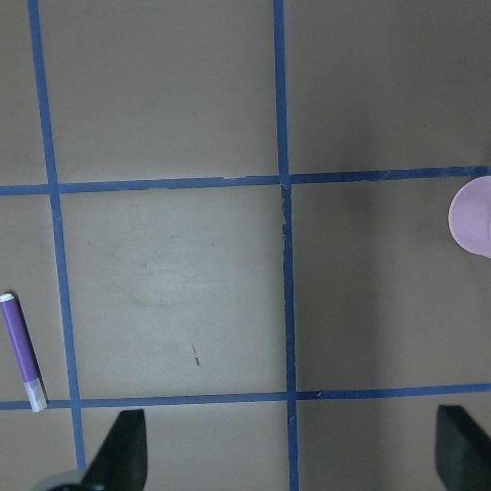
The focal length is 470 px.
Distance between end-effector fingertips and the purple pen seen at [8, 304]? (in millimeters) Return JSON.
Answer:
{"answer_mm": 434}
